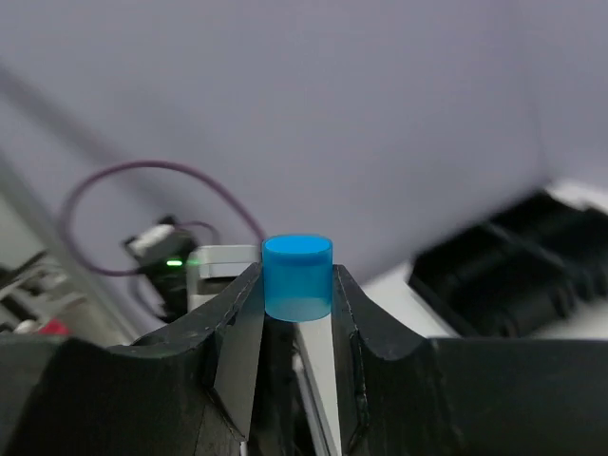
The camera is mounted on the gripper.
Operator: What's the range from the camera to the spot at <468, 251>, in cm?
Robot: 73.8 centimetres.
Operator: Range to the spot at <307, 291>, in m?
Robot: 0.132 metres.
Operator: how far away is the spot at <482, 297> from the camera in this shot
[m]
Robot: 0.614 metres.
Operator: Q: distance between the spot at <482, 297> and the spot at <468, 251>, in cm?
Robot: 14.5 centimetres.
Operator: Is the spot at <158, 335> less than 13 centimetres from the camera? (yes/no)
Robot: Yes.
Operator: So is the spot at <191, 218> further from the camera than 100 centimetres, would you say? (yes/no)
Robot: No.
